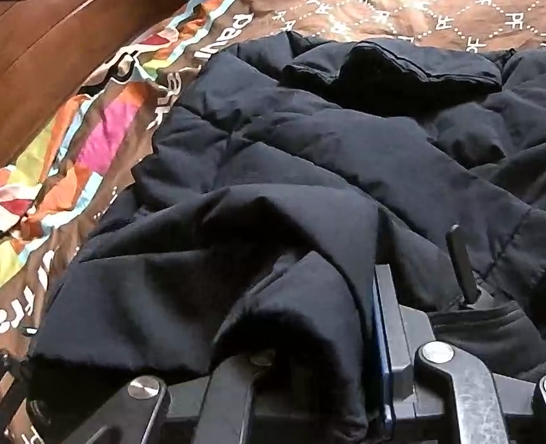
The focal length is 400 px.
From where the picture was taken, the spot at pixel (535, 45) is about 37.6 cm away.
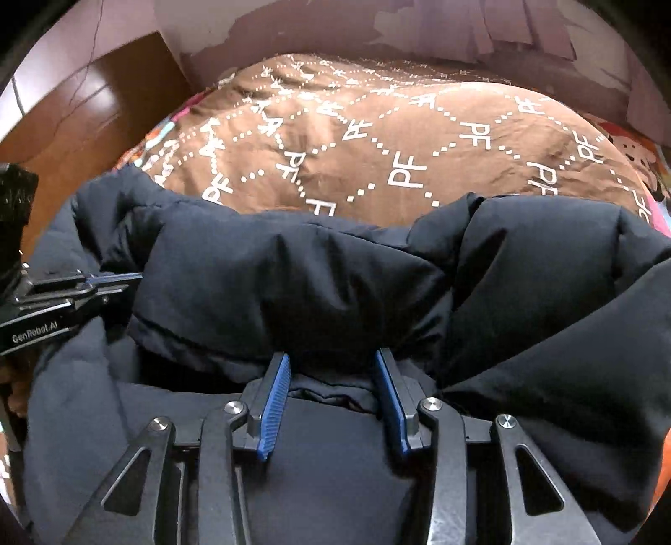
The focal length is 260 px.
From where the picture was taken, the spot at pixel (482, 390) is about 8.4 cm away.
